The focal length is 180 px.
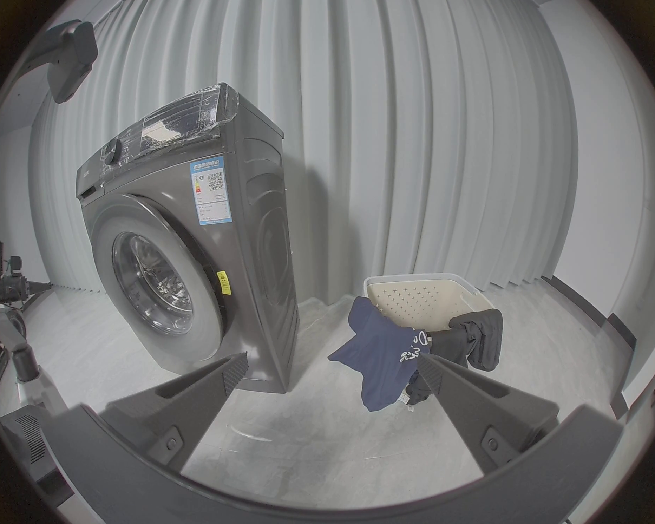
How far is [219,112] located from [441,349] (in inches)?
25.78

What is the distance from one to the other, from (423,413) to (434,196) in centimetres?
93.6

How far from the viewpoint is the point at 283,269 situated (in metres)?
0.588

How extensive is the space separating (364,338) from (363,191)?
0.651 meters

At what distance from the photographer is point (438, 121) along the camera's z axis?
2.153 ft

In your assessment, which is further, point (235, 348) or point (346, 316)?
point (346, 316)

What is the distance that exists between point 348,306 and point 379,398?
24.44 inches

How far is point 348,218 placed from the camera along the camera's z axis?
89.6cm

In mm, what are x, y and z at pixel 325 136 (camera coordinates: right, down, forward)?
(-9, -507, 652)

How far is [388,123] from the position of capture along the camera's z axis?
0.624 metres

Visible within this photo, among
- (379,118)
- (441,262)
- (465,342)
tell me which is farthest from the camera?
(441,262)

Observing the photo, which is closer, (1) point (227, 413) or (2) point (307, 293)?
(1) point (227, 413)

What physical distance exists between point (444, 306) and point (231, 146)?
812mm

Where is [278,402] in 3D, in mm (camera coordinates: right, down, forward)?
(-169, 487, 527)

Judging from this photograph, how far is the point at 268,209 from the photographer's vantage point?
1.473ft

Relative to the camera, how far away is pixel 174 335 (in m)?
0.417

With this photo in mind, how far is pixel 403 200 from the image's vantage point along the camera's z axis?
2.647 ft

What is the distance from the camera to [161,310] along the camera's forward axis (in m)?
0.445

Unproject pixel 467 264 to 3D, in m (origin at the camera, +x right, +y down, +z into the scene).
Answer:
(0.817, 0.015, 0.913)

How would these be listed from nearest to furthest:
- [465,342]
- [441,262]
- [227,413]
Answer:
[465,342]
[227,413]
[441,262]

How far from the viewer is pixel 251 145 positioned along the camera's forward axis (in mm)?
320

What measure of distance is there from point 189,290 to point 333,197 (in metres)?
0.638

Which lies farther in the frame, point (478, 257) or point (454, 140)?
point (478, 257)
